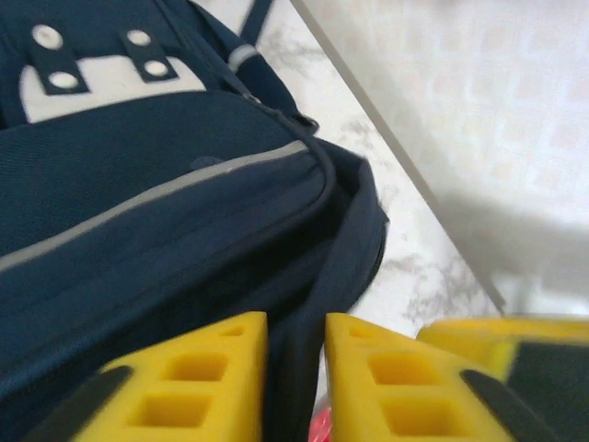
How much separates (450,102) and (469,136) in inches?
1.98

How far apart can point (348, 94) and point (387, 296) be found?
0.898 feet

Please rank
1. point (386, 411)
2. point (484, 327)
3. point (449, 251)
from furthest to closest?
1. point (449, 251)
2. point (484, 327)
3. point (386, 411)

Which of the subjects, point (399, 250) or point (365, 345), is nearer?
point (365, 345)

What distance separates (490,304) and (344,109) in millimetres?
315

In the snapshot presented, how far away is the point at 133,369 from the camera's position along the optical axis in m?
0.064

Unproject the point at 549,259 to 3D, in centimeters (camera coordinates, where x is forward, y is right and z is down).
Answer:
(44.5, 32.0, 5.0)

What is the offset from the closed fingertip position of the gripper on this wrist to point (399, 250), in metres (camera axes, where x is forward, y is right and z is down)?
(0.325, 0.124, 0.007)

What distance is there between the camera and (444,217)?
529 millimetres

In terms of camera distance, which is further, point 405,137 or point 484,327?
point 405,137

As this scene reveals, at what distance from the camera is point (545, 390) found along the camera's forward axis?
8.8 centimetres

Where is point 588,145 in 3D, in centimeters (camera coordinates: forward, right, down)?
(37.2, 30.8, -7.7)

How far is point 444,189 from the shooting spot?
1.687 feet

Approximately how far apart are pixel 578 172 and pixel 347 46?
344mm

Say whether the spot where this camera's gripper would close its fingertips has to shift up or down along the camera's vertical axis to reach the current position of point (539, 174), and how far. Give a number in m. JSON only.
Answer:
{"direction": "up", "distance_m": 0.082}

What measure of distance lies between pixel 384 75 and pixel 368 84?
31 millimetres

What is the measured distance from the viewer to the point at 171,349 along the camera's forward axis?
0.071 metres

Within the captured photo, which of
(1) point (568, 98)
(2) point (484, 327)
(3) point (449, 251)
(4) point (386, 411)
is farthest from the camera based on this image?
(3) point (449, 251)

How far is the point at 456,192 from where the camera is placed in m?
0.503

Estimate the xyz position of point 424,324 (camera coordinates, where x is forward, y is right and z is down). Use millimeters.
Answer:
(393, 144, 115)

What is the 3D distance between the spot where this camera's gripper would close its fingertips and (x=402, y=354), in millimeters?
32

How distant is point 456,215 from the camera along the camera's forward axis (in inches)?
20.29

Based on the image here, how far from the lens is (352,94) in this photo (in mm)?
495

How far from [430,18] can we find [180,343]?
491mm

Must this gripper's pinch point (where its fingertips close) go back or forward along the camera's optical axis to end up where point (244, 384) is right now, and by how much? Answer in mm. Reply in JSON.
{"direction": "back", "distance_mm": 30}

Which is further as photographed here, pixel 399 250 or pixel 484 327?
pixel 399 250

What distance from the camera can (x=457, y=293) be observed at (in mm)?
439
